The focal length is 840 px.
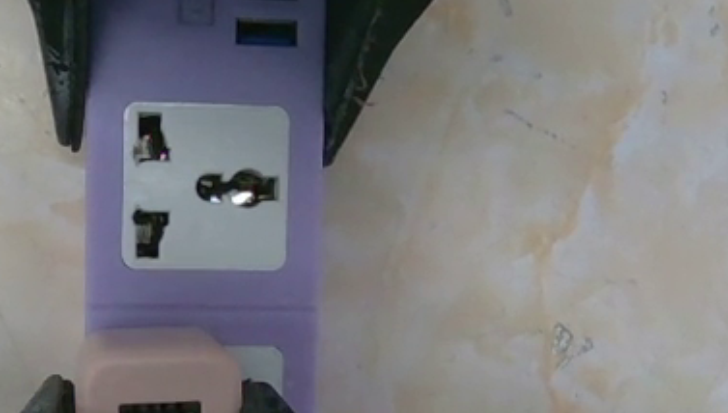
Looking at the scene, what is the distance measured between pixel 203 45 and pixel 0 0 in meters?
0.056

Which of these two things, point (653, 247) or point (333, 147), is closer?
point (333, 147)

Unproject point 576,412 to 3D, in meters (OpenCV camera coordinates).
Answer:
(0.054, 0.054, 0.229)

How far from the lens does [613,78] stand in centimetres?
23.4

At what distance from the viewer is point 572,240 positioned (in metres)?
0.230

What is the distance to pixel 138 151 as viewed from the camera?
0.164 metres

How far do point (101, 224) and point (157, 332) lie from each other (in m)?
0.029

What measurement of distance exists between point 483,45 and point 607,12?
34mm

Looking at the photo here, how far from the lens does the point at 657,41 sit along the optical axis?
238 mm

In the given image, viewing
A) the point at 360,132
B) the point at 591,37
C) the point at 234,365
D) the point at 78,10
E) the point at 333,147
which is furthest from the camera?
the point at 591,37

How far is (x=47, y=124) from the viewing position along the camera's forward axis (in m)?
0.188

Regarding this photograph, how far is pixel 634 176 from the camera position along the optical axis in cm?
23.6

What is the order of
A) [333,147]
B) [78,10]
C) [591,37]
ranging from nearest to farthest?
1. [78,10]
2. [333,147]
3. [591,37]

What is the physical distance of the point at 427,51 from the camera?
0.716 feet

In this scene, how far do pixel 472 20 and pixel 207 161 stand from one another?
0.087 meters

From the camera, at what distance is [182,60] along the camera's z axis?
167mm

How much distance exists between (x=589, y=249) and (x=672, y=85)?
0.157 ft

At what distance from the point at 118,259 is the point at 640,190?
5.53 inches

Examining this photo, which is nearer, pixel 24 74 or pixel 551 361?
pixel 24 74

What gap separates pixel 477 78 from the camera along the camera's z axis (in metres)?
0.222

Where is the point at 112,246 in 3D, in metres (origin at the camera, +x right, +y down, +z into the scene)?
(-0.050, 0.008, 0.161)

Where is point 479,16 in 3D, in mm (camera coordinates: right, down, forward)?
(27, -47, 223)
